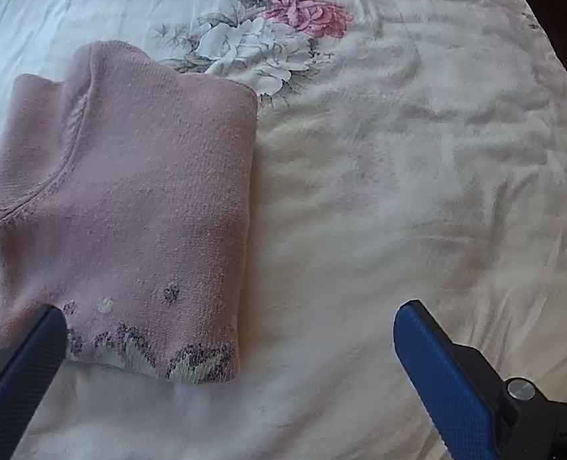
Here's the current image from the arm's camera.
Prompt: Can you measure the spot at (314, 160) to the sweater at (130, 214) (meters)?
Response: 0.190m

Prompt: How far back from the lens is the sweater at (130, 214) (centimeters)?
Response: 29.0cm

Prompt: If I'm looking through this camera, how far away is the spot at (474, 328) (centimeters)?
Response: 36.6cm

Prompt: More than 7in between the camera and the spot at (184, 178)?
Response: yes

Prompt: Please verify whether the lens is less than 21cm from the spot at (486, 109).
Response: no

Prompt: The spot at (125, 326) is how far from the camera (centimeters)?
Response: 27.7cm

